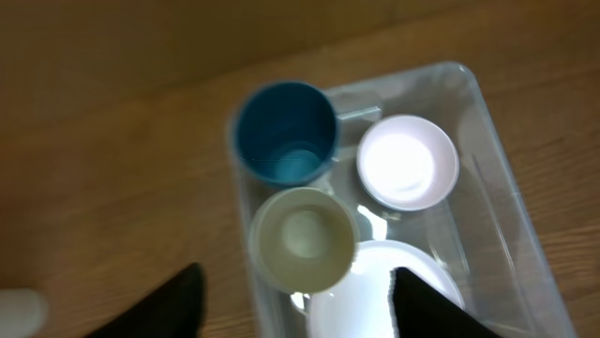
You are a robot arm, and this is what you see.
The horizontal offset in the image from the tool tip to the container at pixel (473, 231) is 0.24 m to the right.
The gripper is lined up with the white plate at pixel (349, 309) once it moves 0.06 m to the right and 0.25 m down.
From the fingertips, the distance to the blue cup comes to 0.26 m.
For the fingertips to be even with the white plate at pixel (349, 309), the arm must advance 0.20 m.
The remaining forward travel before the fingers are even with the container at pixel (473, 231) is 0.27 m.
